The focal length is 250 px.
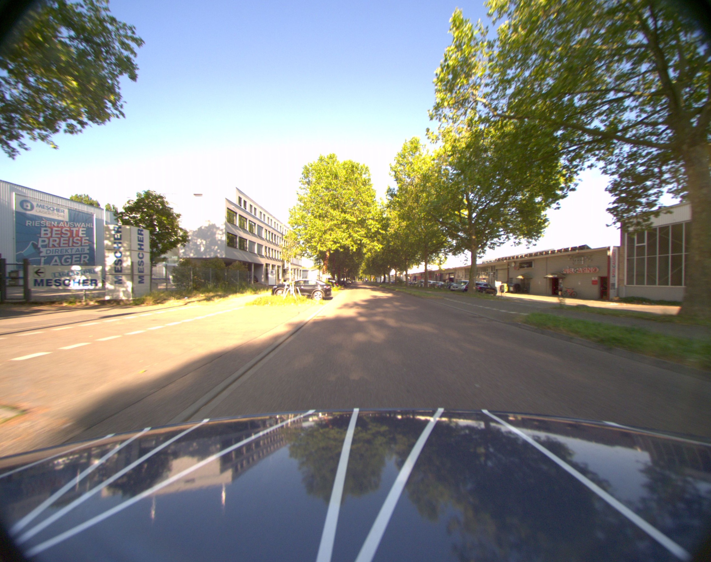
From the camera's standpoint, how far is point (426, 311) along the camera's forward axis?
10463 mm

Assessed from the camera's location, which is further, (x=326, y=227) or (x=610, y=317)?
(x=326, y=227)

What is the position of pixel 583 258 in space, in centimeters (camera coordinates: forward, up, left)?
(2758, 282, -2504)

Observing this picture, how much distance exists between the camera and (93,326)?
8.63m

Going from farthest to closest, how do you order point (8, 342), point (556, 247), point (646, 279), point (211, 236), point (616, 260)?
point (211, 236) → point (556, 247) → point (616, 260) → point (646, 279) → point (8, 342)

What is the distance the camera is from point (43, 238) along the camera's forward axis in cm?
3192

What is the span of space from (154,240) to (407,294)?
18664 mm

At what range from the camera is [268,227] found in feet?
161

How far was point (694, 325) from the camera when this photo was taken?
236 inches

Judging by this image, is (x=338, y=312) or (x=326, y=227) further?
(x=326, y=227)

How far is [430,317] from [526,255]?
36.3 m

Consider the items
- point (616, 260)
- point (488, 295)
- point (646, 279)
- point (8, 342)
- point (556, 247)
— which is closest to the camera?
point (8, 342)

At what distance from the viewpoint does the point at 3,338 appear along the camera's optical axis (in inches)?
268

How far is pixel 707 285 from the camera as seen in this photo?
289 inches

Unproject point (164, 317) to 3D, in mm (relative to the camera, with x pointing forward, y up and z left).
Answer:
(10803, -1435, 8332)

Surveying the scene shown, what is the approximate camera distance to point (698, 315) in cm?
672

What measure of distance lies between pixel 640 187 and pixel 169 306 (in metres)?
25.1

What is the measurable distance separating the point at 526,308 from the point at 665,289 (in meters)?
21.3

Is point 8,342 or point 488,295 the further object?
point 488,295

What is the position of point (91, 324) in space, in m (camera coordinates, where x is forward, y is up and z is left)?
(8.88, -1.44, 9.42)

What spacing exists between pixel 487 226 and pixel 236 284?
25267 millimetres

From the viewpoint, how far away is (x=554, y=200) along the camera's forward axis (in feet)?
51.0

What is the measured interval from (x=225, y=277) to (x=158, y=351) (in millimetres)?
20240
